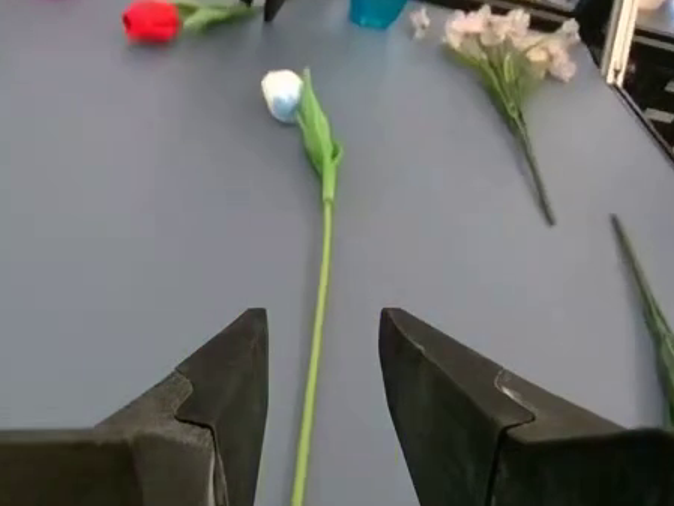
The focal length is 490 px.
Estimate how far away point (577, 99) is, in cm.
51.1
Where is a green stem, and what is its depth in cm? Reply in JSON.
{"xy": [326, 204], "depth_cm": 30.6}
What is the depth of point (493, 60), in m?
0.488
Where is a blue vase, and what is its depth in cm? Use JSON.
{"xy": [370, 11], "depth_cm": 51.4}
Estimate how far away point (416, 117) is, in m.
0.418
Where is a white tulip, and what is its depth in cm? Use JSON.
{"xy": [279, 83], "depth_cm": 35.8}
